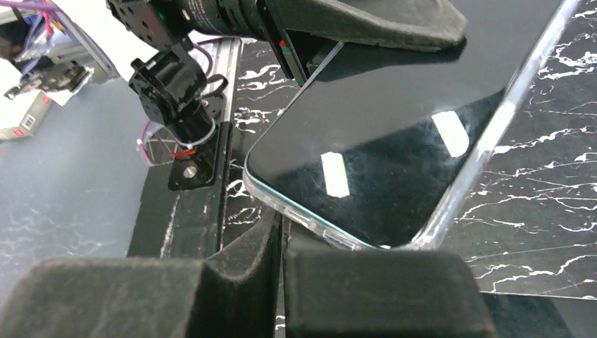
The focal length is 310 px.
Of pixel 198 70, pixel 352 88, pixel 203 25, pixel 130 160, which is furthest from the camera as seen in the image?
pixel 130 160

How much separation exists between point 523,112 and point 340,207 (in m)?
0.41

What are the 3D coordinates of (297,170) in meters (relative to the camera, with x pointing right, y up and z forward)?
(-0.001, 0.001, 0.103)

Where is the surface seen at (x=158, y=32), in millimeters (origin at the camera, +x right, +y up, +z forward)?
(-111, 111, 239)

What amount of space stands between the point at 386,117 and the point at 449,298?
8.0cm

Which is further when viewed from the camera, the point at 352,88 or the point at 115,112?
the point at 115,112

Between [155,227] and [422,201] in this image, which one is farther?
[155,227]

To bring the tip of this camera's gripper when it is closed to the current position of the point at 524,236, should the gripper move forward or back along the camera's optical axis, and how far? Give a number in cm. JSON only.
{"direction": "forward", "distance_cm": 14.9}

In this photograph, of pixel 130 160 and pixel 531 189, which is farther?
pixel 130 160

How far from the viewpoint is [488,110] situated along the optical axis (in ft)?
0.30

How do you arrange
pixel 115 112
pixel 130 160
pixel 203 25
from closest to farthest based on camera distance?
pixel 203 25 → pixel 130 160 → pixel 115 112

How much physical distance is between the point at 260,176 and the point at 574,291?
315mm

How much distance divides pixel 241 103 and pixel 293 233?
45.1cm

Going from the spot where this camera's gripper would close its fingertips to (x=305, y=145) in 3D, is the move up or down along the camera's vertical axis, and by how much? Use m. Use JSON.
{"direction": "up", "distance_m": 0.027}

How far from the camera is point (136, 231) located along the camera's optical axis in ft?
1.31

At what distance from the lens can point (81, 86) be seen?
674 millimetres

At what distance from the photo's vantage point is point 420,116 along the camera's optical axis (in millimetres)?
99

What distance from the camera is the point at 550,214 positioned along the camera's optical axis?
30.6cm

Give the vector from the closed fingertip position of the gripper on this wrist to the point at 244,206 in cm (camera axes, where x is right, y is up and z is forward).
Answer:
(-6.1, -2.6, 24.0)

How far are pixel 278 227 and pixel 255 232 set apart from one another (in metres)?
0.02

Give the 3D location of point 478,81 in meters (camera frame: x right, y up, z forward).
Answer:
(0.059, 0.030, 0.099)

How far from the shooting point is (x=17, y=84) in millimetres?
704

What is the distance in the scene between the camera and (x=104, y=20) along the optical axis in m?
0.33

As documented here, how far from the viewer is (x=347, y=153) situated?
101 mm

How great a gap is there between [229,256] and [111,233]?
408 millimetres

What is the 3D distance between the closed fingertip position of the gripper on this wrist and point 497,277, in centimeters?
24.8

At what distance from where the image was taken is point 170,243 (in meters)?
0.38
